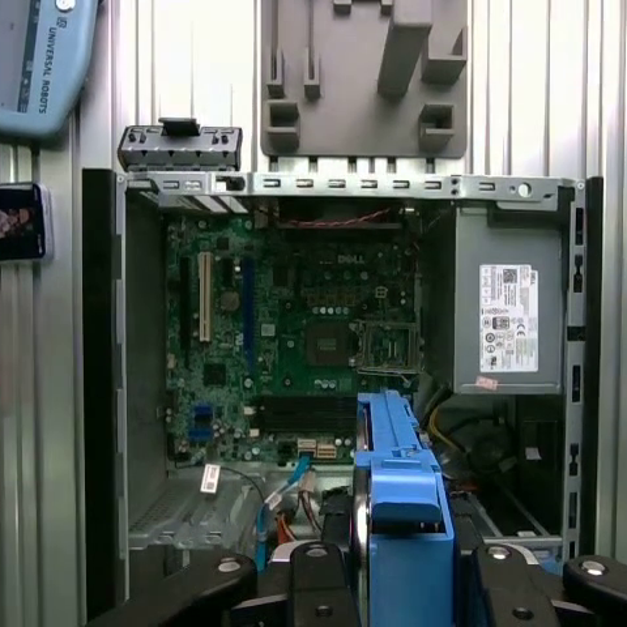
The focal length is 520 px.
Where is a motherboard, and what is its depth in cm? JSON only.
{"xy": [291, 319], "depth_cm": 50.9}
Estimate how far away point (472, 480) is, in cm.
50.1
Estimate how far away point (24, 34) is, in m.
0.48
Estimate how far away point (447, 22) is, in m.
0.51
